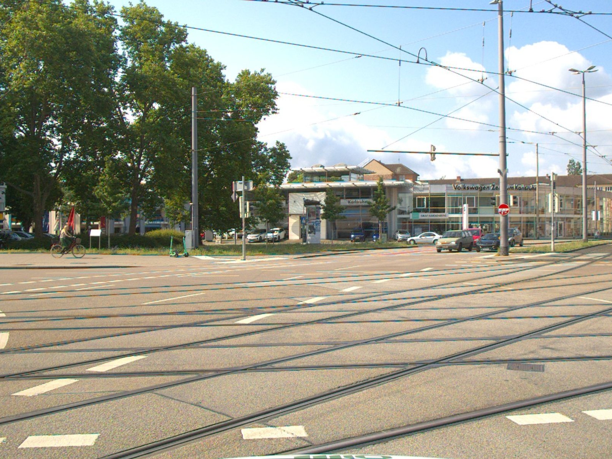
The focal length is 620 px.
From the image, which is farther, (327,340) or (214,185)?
(214,185)

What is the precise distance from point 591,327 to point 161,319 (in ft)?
23.4

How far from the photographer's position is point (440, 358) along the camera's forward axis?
7.29 m

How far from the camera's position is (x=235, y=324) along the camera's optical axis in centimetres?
1034

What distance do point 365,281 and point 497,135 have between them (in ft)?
62.3

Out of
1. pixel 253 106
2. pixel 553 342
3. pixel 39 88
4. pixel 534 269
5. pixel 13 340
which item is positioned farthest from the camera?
pixel 253 106

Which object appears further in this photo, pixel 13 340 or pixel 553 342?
pixel 13 340

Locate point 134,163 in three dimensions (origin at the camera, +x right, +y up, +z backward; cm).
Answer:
(-1541, 566, -5548)

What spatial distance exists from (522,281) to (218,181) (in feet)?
135

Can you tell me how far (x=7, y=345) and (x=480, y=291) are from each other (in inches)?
421

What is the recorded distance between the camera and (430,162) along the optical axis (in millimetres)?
36775

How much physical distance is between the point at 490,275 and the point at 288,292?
7.98m

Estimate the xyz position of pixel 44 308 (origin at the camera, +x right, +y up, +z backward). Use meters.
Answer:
(-5.52, -1.58, -13.10)

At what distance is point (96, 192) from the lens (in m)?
48.5

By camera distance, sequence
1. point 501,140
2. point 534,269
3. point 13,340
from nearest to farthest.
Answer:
point 13,340
point 534,269
point 501,140

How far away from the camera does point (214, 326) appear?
10.0 metres

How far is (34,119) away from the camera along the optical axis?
47.6m

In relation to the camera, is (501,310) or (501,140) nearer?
(501,310)

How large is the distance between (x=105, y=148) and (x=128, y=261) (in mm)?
19759

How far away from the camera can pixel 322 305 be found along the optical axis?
12.7m

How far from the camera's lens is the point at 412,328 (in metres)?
9.53

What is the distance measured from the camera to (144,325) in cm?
1038

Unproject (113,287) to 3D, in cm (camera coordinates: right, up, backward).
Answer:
(-559, -159, -1800)
